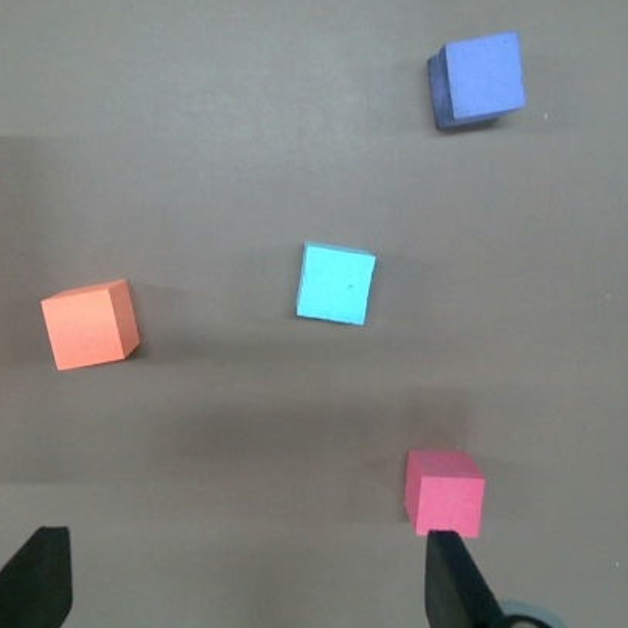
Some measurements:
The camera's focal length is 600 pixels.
Operator: To crop away whatever lies beyond the block located at <92, 328>, on the side opposite the small sky-blue foam cube located at <334, 286>, which edge of the image would you trim, right or left?
Robot: Left.
Operator: If the small sky-blue foam cube located at <334, 286> were packed so it is in the same image column as the block located at <92, 328>, would that mean pushing it left?
Robot: Yes.
